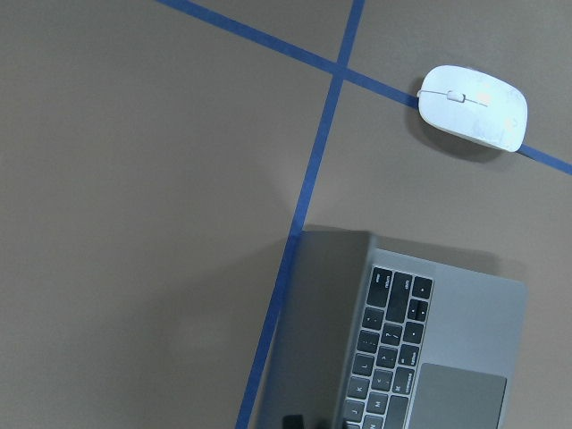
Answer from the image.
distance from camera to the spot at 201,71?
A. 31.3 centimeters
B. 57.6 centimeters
A. 31.3 centimeters
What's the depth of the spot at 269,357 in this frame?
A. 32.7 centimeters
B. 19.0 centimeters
A. 32.7 centimeters
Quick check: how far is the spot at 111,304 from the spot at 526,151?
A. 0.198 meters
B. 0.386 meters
B. 0.386 meters
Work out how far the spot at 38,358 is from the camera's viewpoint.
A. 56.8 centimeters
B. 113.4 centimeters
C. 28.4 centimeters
C. 28.4 centimeters
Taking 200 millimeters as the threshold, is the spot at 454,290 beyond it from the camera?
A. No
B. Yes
B. Yes
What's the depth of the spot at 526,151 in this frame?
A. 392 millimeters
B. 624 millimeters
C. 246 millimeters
A. 392 millimeters
